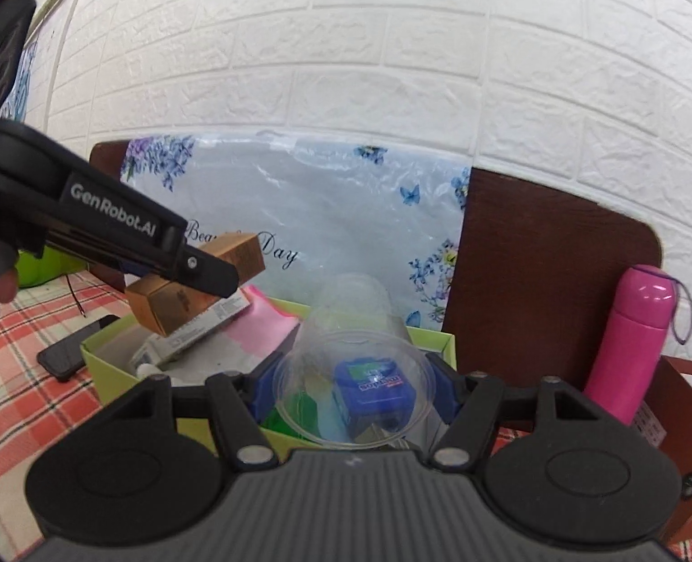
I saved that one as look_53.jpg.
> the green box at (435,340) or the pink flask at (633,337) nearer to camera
The pink flask
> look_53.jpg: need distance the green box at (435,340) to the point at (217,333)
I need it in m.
0.194 m
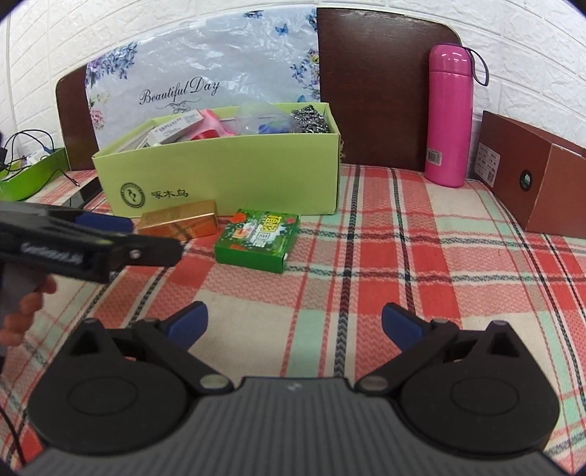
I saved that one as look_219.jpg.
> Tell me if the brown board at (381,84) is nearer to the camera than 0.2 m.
No
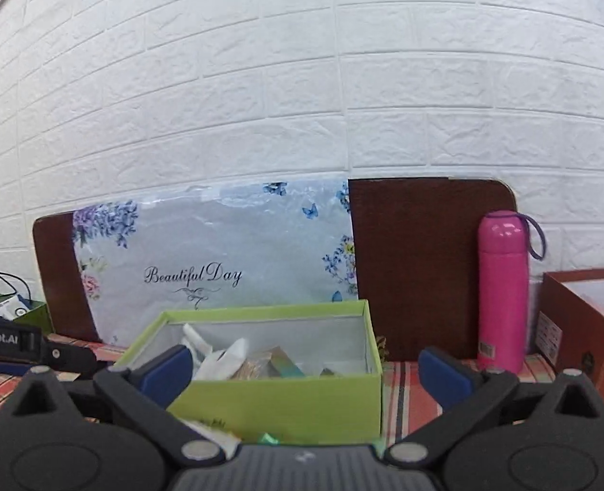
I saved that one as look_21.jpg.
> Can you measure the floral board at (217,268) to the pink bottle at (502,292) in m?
0.370 m
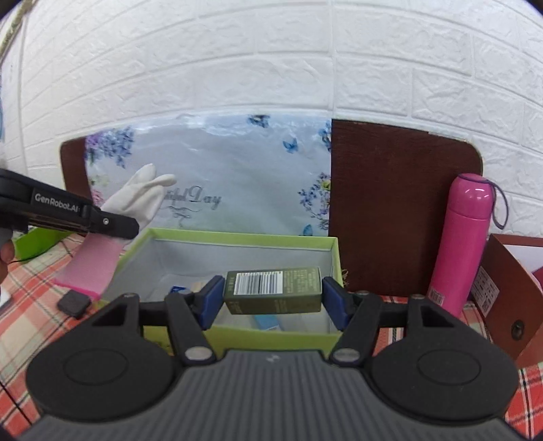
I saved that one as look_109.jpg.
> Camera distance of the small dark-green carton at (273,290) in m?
0.129 m
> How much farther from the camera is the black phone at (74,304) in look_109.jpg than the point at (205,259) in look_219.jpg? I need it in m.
0.070 m
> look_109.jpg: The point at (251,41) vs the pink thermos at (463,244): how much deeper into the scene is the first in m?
0.047 m
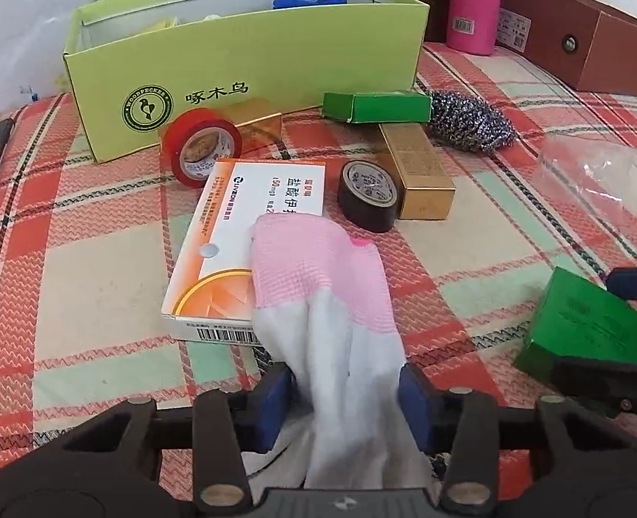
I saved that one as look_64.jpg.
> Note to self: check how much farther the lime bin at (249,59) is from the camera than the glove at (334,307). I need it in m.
0.122 m
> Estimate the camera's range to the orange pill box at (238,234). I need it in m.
0.197 m
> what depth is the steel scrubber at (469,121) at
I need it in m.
0.278 m
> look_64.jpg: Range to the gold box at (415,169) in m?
0.237 m
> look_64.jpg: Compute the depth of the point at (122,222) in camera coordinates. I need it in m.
0.229 m
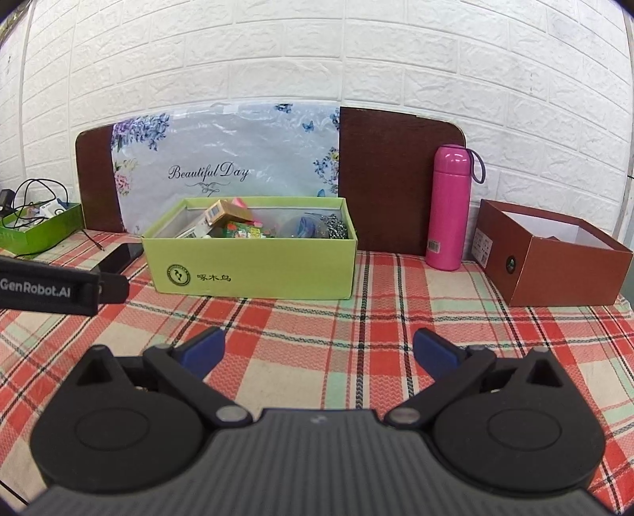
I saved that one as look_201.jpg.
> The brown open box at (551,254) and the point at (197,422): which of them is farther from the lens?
The brown open box at (551,254)
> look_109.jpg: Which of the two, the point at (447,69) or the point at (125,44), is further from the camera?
The point at (125,44)
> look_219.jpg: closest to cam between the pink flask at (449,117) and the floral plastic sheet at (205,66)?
The pink flask
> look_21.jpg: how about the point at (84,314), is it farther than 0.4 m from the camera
Yes
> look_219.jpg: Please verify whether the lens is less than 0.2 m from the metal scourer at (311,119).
No
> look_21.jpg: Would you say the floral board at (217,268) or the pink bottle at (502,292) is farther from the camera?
The floral board
